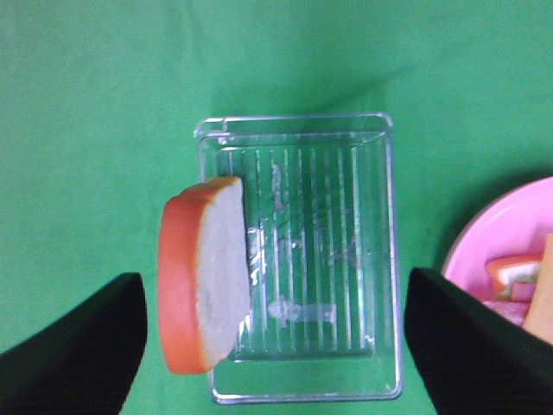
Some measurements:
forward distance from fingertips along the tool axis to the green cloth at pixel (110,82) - 24 centimeters.
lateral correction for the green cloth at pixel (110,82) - Left.
